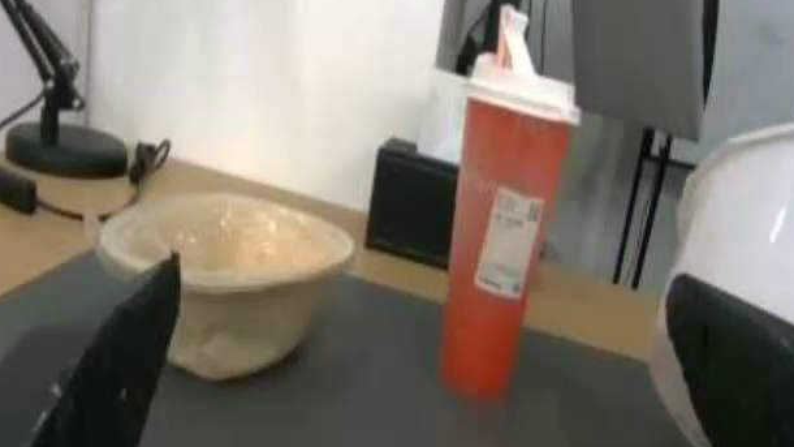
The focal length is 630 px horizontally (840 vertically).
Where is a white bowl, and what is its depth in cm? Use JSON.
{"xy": [258, 299], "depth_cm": 40.2}
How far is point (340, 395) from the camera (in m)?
0.459
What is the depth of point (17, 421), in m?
0.082
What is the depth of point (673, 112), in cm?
183.9
